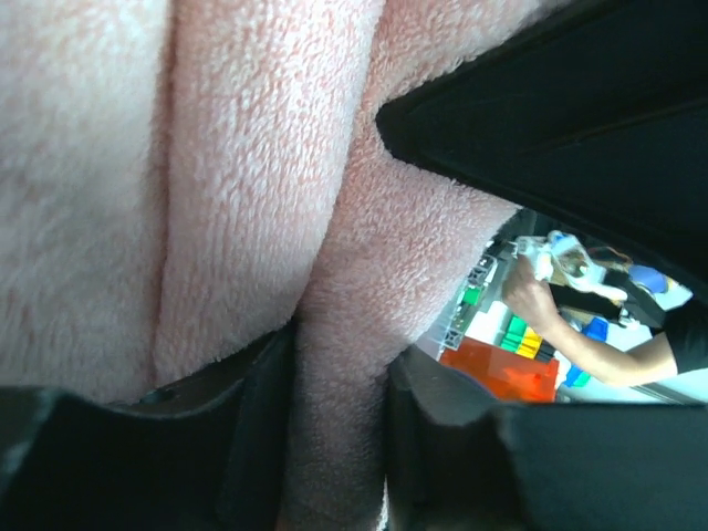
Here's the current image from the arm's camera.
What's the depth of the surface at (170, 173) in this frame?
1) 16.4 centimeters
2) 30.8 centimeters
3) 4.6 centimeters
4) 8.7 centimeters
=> 4) 8.7 centimeters
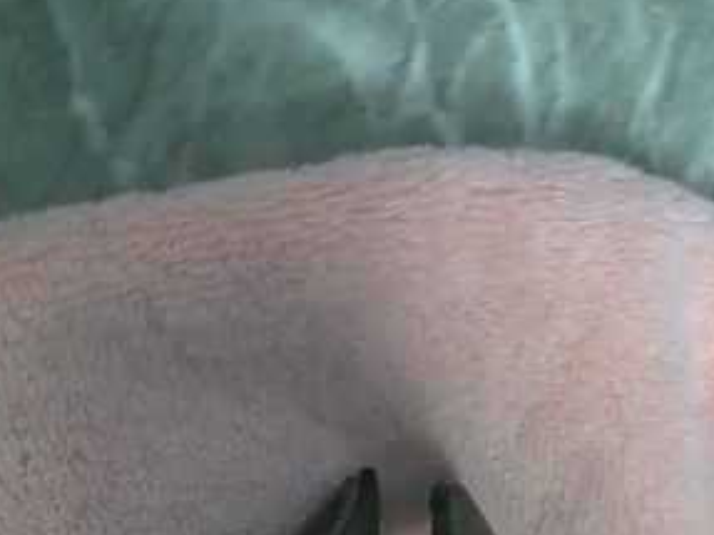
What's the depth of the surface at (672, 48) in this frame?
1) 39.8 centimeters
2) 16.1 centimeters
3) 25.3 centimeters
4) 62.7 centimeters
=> 2) 16.1 centimeters
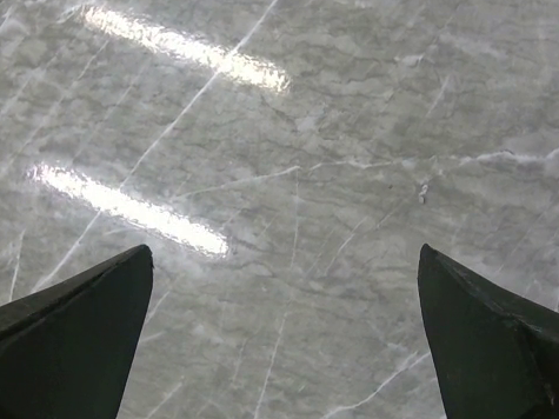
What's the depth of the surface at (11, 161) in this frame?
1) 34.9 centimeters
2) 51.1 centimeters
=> 1) 34.9 centimeters
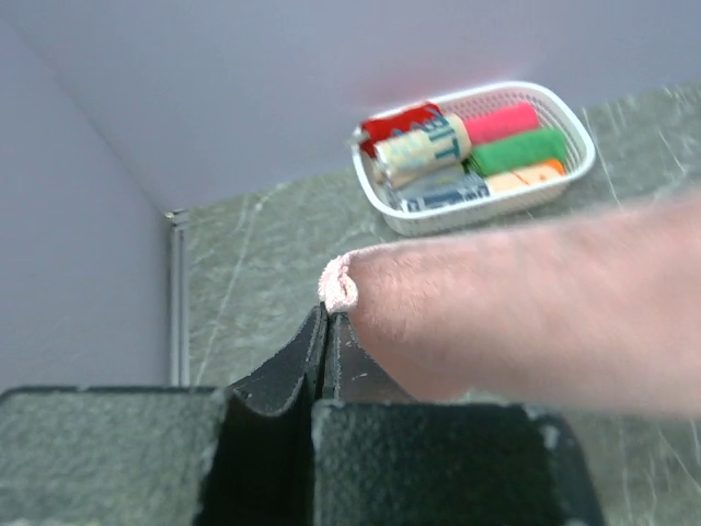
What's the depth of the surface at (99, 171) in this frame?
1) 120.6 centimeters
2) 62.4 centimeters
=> 2) 62.4 centimeters
